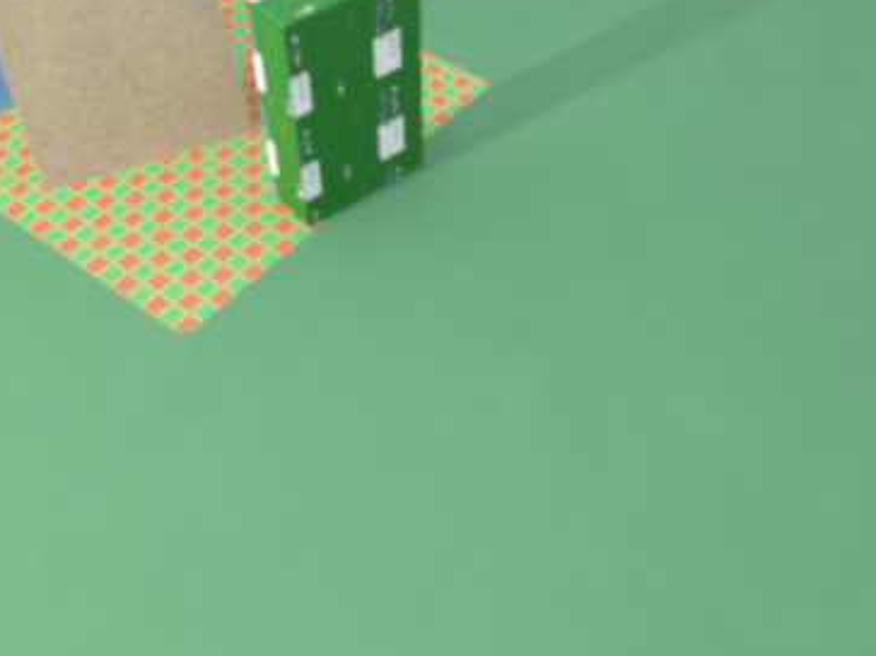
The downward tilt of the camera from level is 50°.
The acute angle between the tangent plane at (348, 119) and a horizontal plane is 90°.
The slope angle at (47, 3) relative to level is 67°.
